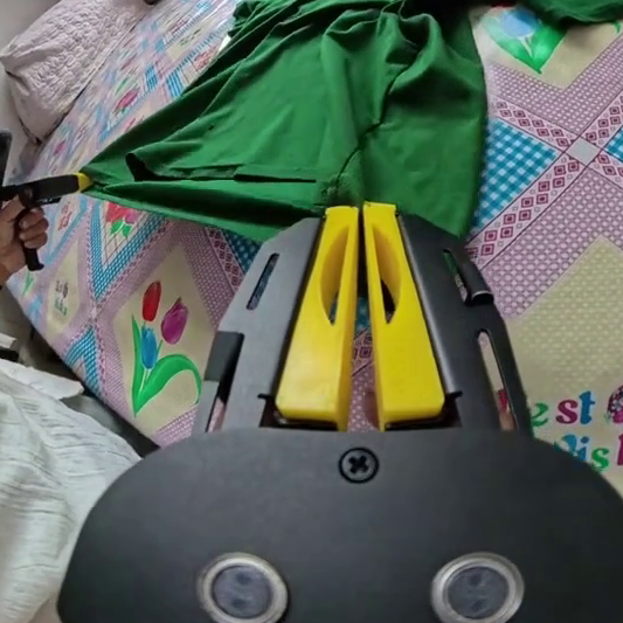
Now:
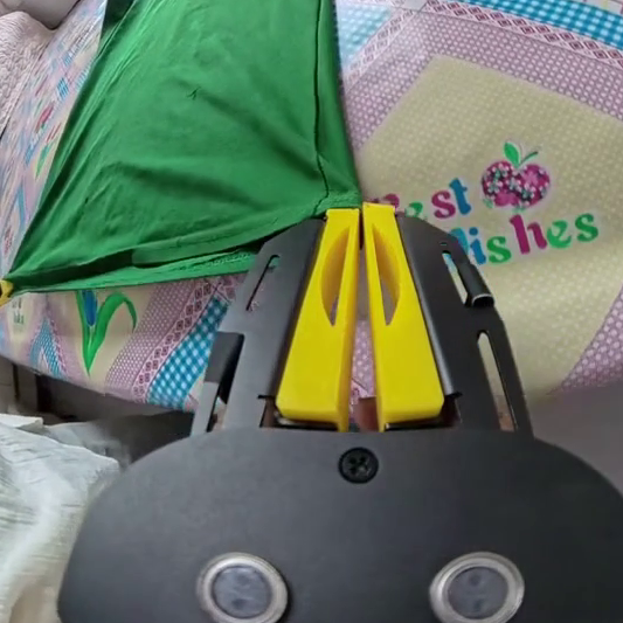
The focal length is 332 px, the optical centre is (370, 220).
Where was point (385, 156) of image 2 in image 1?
[525, 346]
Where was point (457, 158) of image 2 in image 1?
[596, 371]
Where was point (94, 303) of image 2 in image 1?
[154, 348]
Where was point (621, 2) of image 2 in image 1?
out of view
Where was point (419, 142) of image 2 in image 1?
[563, 341]
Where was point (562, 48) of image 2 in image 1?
out of view
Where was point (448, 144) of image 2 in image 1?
[591, 352]
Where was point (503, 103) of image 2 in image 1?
out of view
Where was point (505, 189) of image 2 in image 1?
out of view
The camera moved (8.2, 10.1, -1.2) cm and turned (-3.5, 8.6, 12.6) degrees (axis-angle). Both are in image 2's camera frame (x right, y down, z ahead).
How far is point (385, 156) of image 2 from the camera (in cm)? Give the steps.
In image 1: (525, 346)
Lens distortion: too large to triangulate
Estimated depth ~ 24.4 cm
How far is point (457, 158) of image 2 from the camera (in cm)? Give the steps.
In image 1: (596, 371)
Lens distortion: too large to triangulate
Estimated depth ~ 22.4 cm
